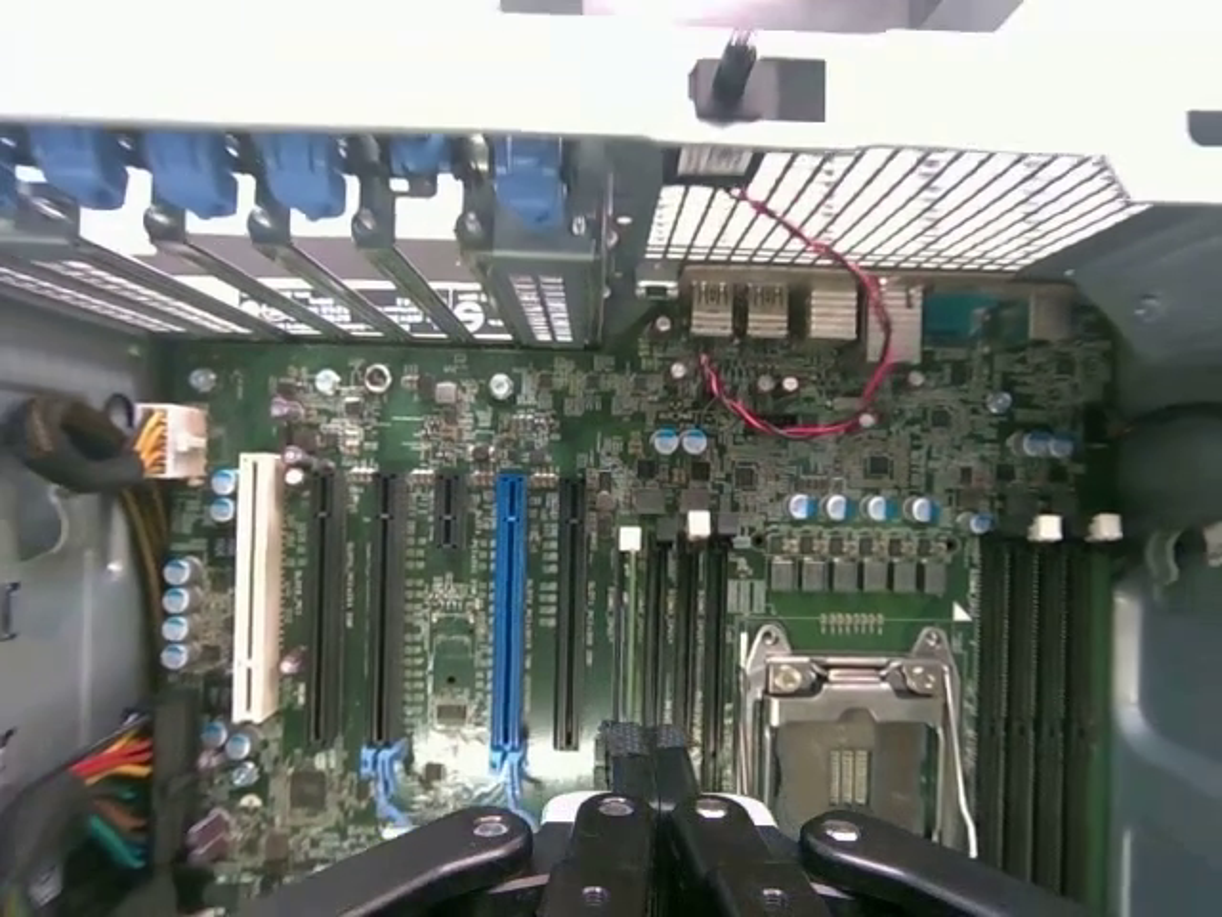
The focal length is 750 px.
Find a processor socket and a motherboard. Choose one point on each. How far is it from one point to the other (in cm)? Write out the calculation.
Processor socket: pixel (846, 730), depth: about 25.2 cm
Motherboard: pixel (451, 562), depth: about 25.4 cm
Gap across the image: about 14.5 cm
Depth gap = 25.4 - 25.2 = 0.2 cm
Straight-line distance = sqrt(gap across the image^2 + depth gap^2) = sqrt(14.5^2 + 0.2^2) = 14.5 cm
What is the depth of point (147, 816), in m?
0.227
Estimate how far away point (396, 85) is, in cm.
10.4
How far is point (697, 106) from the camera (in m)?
0.106
